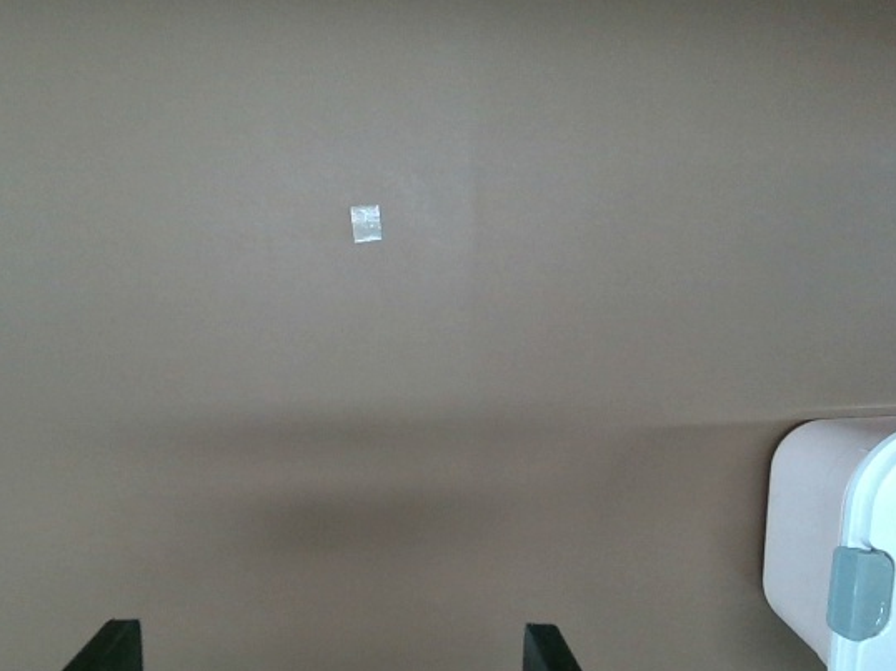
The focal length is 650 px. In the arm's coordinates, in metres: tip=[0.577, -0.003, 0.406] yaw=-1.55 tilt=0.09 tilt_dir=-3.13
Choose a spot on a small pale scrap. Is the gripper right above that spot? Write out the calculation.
Small pale scrap: at (367, 227)
Going straight down, the gripper lands at: (365, 381)
Offset right in the picture: about 0.006 m
Offset up in the picture: about 0.132 m
Picture right, in the arm's axes = (cos(yaw), sin(yaw)) = (cos(-1.55), sin(-1.55)) = (0.021, -1.000)
Picture up, in the arm's axes = (-sin(yaw), cos(yaw)) = (1.000, 0.021)
Move = offset right * picture right + offset up * picture up = 0.006 * (0.021, -1.000) + 0.132 * (1.000, 0.021) = (0.132, -0.003) m
Goal = tip + move = (0.577, -0.003) + (0.132, -0.003) = (0.709, -0.006) m
Distance to move = sqrt(0.132^2 + (-0.003)^2) = 0.132 m
Lined up (within 0.02 m)? 0.132 >= 0.02, so no
